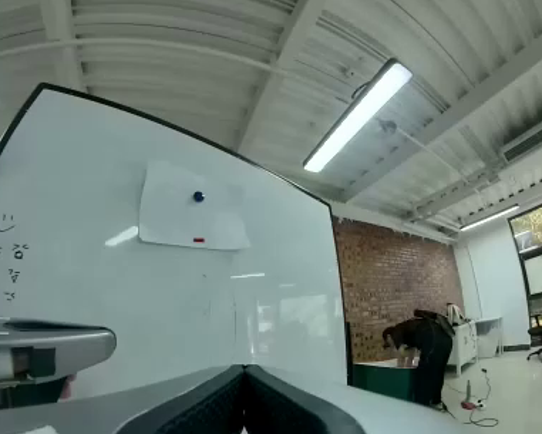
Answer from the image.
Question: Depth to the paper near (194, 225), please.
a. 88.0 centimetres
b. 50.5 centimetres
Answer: b

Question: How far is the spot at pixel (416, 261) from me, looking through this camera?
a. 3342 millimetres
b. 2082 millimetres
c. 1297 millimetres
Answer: a

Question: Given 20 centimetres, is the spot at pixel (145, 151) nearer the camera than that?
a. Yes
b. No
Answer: b

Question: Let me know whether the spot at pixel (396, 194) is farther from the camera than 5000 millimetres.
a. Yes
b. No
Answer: b

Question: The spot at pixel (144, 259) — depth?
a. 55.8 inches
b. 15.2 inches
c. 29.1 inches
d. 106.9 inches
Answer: b

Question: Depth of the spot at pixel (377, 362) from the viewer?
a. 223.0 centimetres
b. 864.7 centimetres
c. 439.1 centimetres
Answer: a

